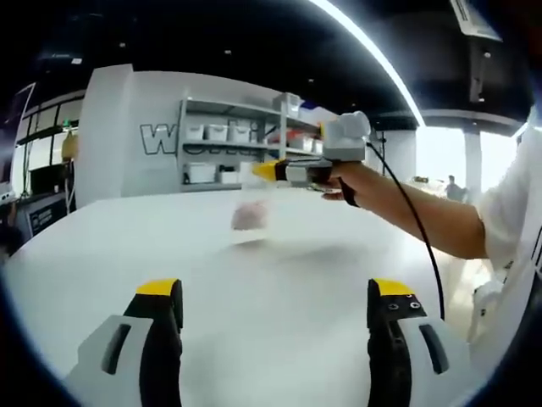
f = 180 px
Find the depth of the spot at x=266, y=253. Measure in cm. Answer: It's about 29.4 cm away.
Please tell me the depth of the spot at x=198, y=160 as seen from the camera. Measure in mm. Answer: Around 2729 mm.
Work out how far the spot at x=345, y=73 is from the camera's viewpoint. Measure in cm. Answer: It's roughly 268.4 cm from the lens.
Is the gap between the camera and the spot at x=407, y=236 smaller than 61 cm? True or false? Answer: true
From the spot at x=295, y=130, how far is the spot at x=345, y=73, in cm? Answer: That's roughly 173.4 cm.
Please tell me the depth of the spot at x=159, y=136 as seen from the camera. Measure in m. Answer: 2.217 m.
